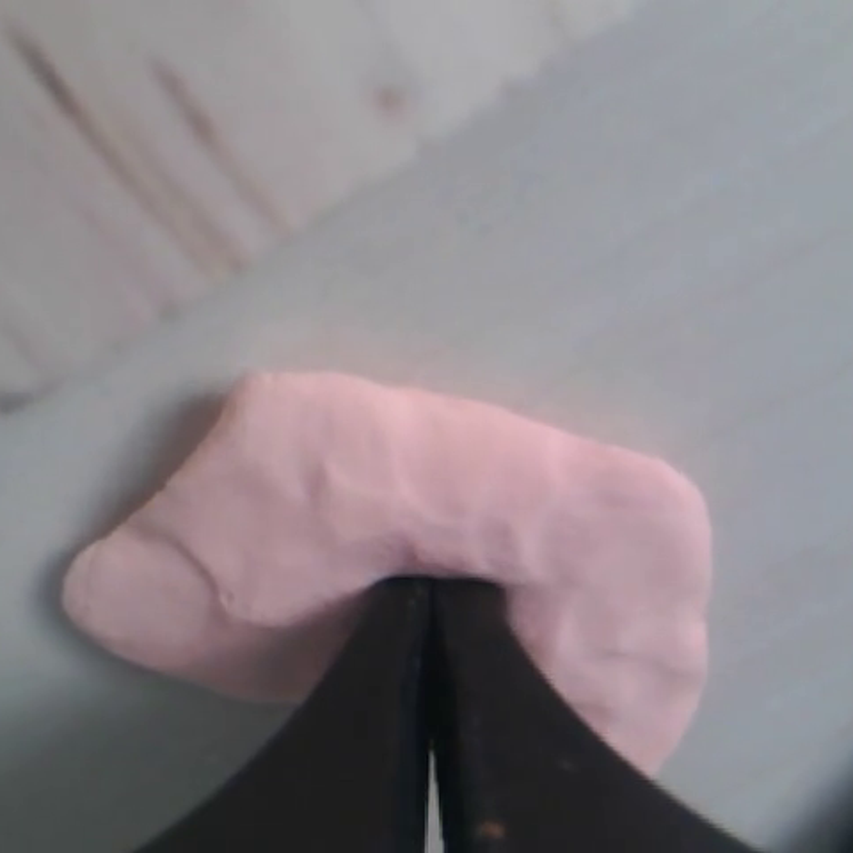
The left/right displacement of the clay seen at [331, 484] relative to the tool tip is 0.012 meters left.
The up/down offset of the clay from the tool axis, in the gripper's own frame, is 0.030 meters up.
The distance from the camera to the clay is 0.096 meters.
